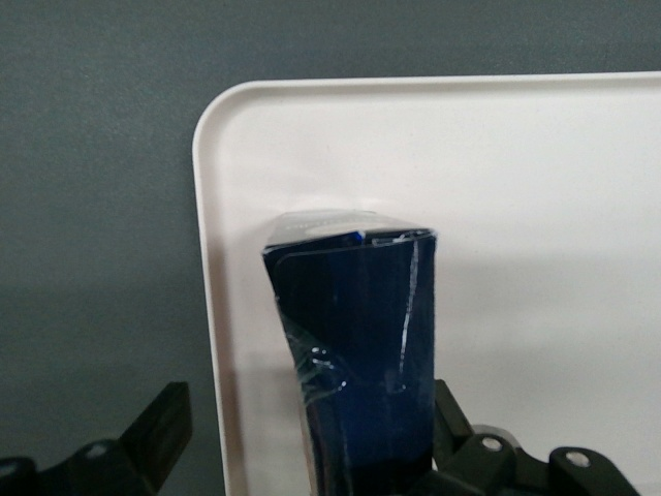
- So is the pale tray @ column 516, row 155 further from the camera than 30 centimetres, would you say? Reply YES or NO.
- NO.
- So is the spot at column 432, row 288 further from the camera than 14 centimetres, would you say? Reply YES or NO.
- NO.
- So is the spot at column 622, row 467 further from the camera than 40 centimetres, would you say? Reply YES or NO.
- NO.
